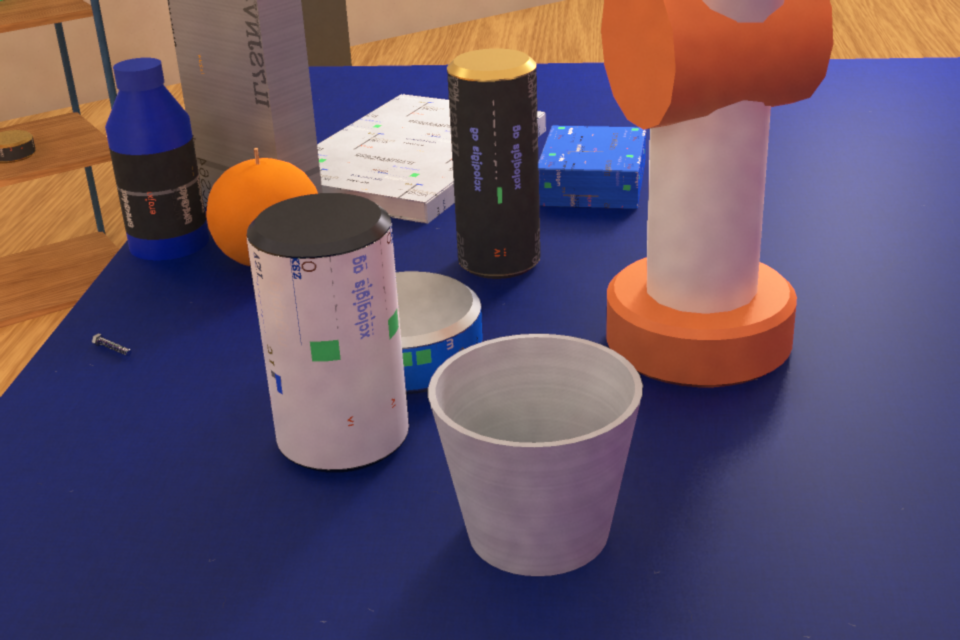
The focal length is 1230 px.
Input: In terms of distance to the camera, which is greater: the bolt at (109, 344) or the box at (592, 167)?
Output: box
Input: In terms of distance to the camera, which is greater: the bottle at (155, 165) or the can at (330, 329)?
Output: bottle
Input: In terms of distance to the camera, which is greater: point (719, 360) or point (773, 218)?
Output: point (773, 218)
